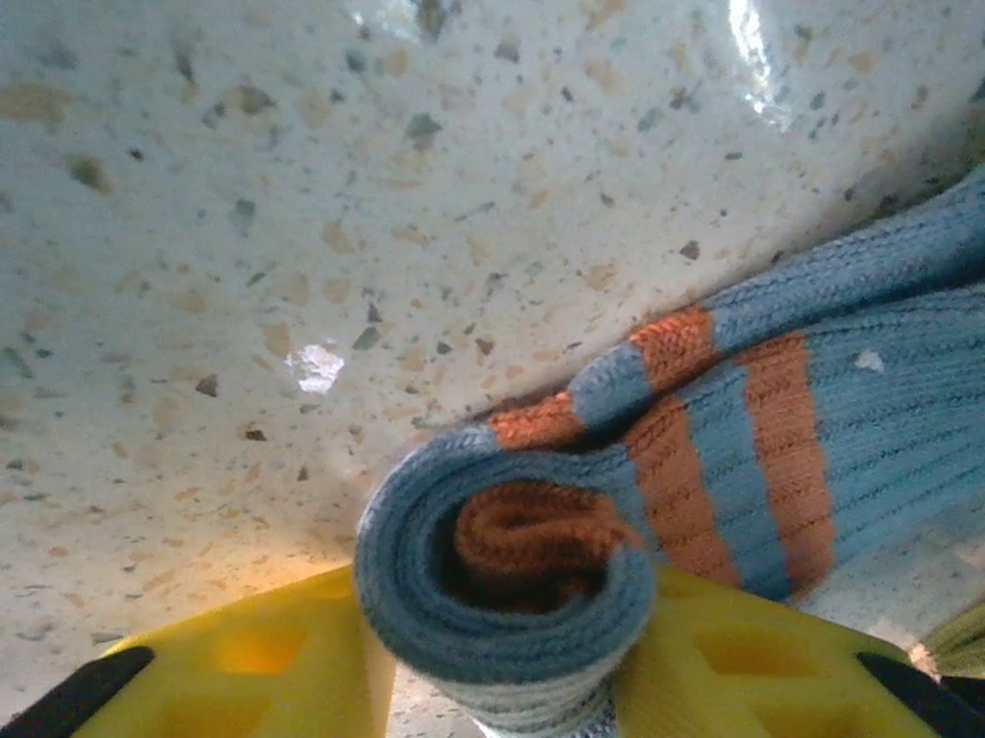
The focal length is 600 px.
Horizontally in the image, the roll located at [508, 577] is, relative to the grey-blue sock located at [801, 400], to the left.
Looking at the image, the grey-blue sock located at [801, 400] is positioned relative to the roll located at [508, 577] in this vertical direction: up.
